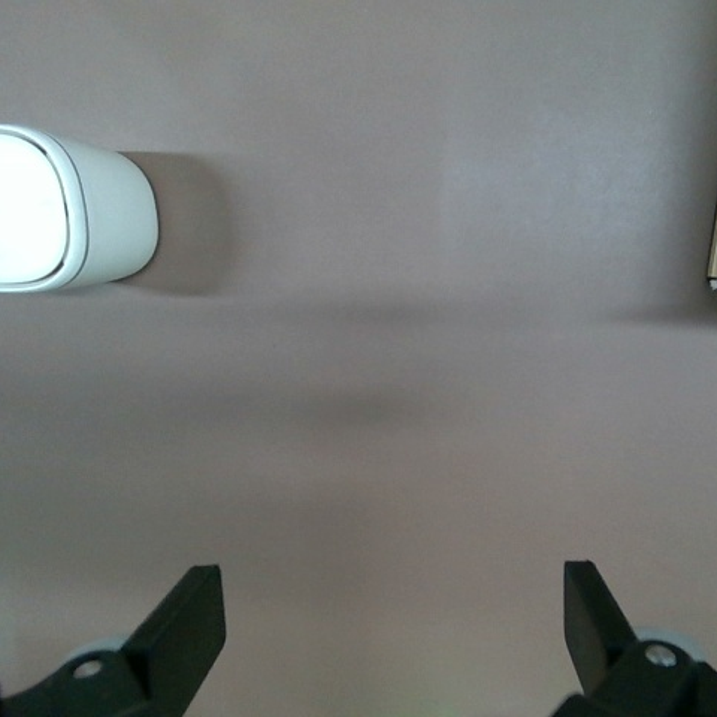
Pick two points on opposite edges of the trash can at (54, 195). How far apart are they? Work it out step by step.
True span ≈ 11.8 cm
Edges: (54, 136), (54, 289)
Span in the image = 289 − 136 = 153 px
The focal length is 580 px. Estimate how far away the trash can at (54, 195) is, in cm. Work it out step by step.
Distance = focal length × true span / span in the image = 580 × 11.8 / 153 = 44.7 cm
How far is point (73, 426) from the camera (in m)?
0.630
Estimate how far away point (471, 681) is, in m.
0.655
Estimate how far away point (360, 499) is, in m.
0.618
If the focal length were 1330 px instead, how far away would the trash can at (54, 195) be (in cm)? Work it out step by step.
Distance = focal length × true span / span in the image = 1330 × 11.8 / 153 = 102.6 cm
